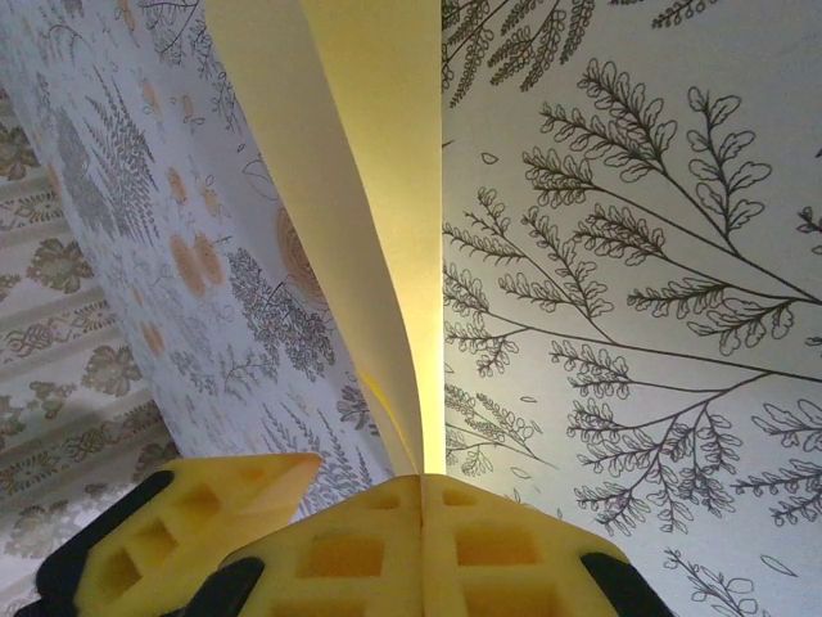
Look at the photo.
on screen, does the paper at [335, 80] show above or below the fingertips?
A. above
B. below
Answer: A
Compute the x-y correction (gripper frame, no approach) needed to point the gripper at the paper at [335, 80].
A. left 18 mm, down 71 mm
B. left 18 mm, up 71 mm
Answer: B
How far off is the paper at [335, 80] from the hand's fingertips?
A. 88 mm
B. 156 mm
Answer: A
